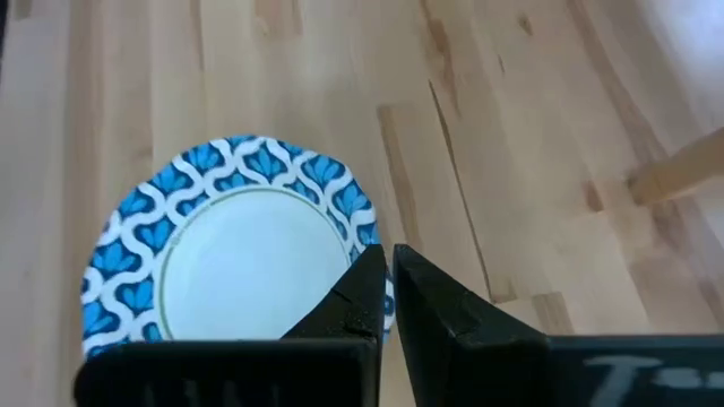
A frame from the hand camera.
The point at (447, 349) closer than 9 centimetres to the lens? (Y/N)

Y

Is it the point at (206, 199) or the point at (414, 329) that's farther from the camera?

The point at (206, 199)

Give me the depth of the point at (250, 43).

31.1 centimetres

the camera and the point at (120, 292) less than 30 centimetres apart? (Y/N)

Y

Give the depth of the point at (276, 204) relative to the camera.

25.7 centimetres

